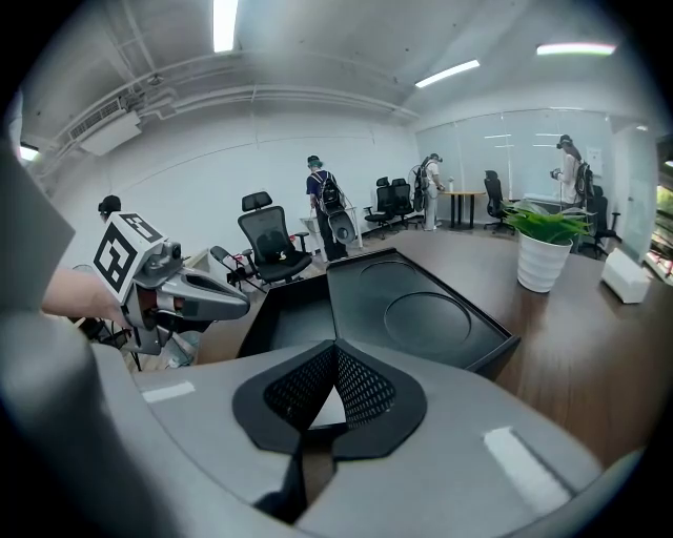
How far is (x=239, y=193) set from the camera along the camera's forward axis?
208.9cm

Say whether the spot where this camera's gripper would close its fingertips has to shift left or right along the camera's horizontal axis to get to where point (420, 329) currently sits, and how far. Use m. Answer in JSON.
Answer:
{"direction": "right", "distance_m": 0.084}

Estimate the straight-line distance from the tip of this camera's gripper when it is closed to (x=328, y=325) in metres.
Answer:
0.153

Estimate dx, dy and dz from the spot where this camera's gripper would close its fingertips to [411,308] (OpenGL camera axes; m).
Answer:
(0.088, 0.003, -0.049)

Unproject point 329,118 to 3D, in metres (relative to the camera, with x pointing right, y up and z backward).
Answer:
(-0.115, 2.751, -2.442)

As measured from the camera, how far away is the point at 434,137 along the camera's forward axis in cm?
284.0

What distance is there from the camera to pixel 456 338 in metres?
0.107

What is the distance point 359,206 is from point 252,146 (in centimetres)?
222.3

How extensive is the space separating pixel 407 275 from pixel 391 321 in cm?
9.0

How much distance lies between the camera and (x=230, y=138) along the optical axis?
1814 millimetres

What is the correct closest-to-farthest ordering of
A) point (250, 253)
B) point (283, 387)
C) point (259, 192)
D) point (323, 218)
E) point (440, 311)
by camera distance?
point (283, 387) → point (440, 311) → point (250, 253) → point (259, 192) → point (323, 218)

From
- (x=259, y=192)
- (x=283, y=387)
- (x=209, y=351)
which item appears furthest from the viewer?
(x=259, y=192)

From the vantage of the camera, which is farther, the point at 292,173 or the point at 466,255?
the point at 292,173

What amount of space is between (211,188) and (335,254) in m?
2.128

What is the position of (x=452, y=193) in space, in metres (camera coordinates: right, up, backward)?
(2.352, 1.359, -2.637)

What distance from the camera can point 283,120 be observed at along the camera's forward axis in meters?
2.099

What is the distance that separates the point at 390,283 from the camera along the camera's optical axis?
208 mm

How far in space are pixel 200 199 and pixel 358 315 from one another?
2779 mm

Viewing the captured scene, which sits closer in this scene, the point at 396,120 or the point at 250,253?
the point at 250,253

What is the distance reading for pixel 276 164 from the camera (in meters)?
2.246

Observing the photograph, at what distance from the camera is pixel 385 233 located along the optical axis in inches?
130.16

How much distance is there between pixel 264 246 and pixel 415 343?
5.512 ft

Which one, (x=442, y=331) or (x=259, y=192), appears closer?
(x=442, y=331)

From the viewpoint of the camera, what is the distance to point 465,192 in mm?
2506

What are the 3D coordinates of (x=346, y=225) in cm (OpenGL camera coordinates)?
(14.3, 47.9, -208.0)

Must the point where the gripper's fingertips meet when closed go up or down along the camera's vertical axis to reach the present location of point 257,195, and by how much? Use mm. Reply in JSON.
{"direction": "up", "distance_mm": 762}

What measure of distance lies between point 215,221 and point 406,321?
270.8 centimetres
